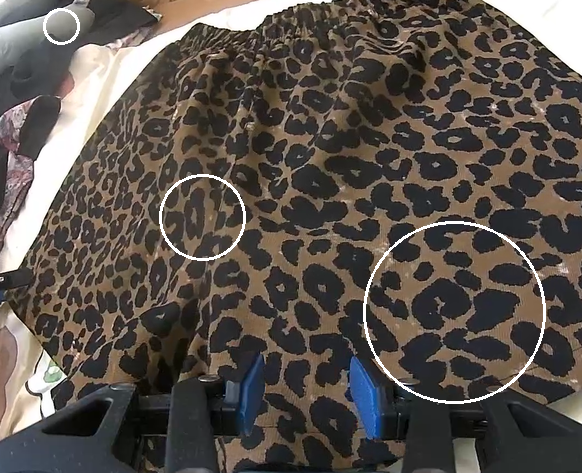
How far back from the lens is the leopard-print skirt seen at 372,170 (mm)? Approximately 259 mm
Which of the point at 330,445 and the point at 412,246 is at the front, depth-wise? The point at 330,445
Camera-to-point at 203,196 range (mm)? Approximately 280 mm
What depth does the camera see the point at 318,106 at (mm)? Approximately 299 mm
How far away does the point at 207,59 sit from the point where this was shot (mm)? Approximately 365 mm
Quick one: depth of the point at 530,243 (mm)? Approximately 189 mm
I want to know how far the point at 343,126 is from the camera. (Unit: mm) Approximately 263 mm
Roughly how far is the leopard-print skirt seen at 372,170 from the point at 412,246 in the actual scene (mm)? Approximately 63 mm
